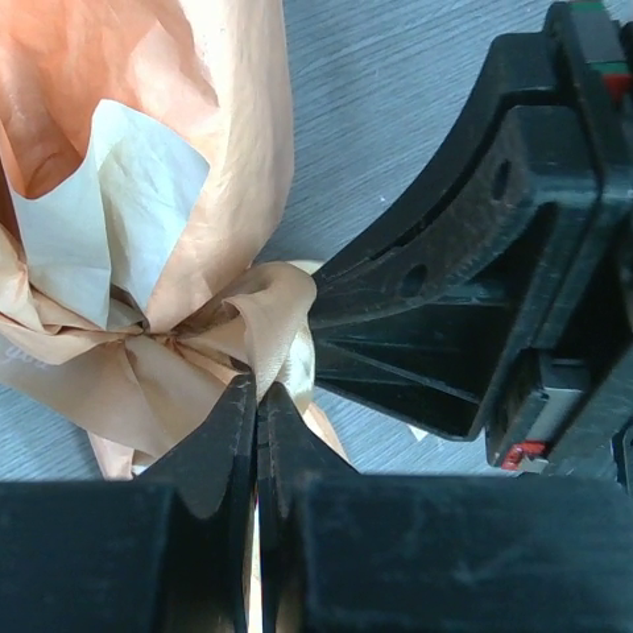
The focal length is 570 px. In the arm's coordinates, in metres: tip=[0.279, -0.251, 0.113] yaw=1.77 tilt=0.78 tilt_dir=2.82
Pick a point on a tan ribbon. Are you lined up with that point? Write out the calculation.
Tan ribbon: pixel (137, 389)
Spot straight below the gripper: (223, 368)
Gap right in the image ≈ -0.019 m
Gap up in the image ≈ -0.010 m
Image right, in the arm's axes = (cos(yaw), sin(yaw)) = (cos(1.77), sin(1.77)) = (-0.198, 0.980)
Image up, in the arm's axes = (-sin(yaw), cos(yaw)) = (-0.980, -0.198)
Move = gap right × image right + gap up × image up = -0.019 × (-0.198, 0.980) + (-0.010) × (-0.980, -0.198) = (0.014, -0.017) m
Goal = tip + move = (0.279, -0.251) + (0.014, -0.017) = (0.293, -0.268) m
Length of the move = √(0.014² + (-0.017)²) = 0.022 m
Lined up (within 0.02 m)? 0.022 ≥ 0.02, so no
